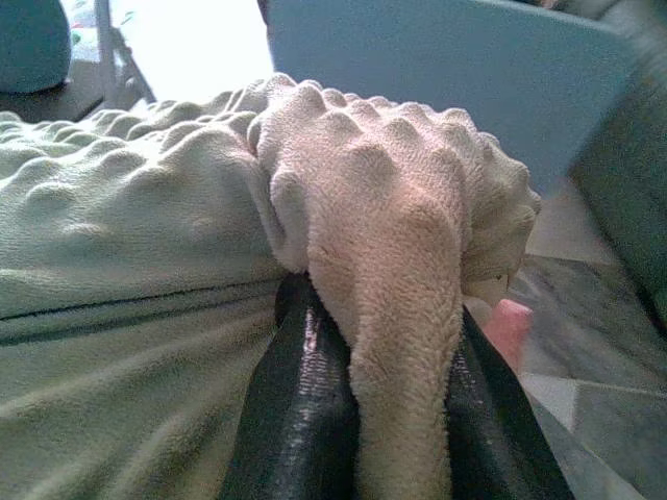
Operator: Using depth, how far is the spot at pixel <329, 361> from the spot at pixel <17, 306>, in mm? Answer in a sentence.
Robot: In the real scene, the spot at pixel <329, 361> and the spot at pixel <17, 306> are separated by 75 millimetres, point to point.
Operator: Distance of the spot at pixel <267, 171> from the lens, in mm? Answer in a sentence.
Robot: The estimated depth of the spot at pixel <267, 171> from the camera is 93 millimetres.
Operator: Who is nearer to the camera, the spot at pixel <403, 196> or the spot at pixel <17, 306>? Answer in a sentence.
Robot: Of the spot at pixel <403, 196> and the spot at pixel <17, 306>, the shallower in depth is the spot at pixel <403, 196>.
Operator: Estimate how far from the lens the spot at pixel <329, 361> is. In mm, please. Answer in a sentence.
Robot: In camera coordinates, the spot at pixel <329, 361> has a depth of 59 millimetres.
Operator: Estimate, in the real 3D scene, the distance from the spot at pixel <341, 115> to the spot at pixel <267, 171>. In mm, please. Answer in a sentence.
Robot: The actual distance between the spot at pixel <341, 115> and the spot at pixel <267, 171> is close to 21 millimetres.
Operator: Could you check if the spot at pixel <335, 16> is closer to the camera than 100 millimetres?
Robot: nope
